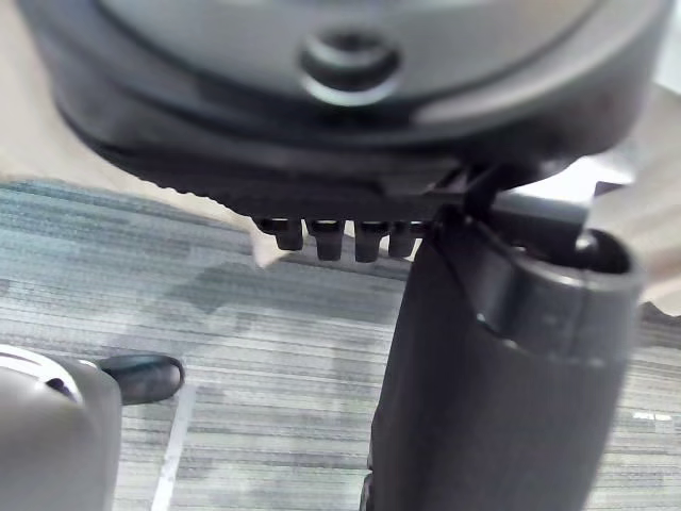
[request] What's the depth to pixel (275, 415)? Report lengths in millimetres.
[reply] 582 millimetres.
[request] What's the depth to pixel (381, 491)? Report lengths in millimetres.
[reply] 66 millimetres.
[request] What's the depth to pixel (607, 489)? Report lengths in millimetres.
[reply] 709 millimetres.
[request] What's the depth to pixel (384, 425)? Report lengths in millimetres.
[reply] 69 millimetres.
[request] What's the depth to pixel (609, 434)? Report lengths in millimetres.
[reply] 54 millimetres.
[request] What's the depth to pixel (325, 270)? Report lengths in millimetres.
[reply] 642 millimetres.
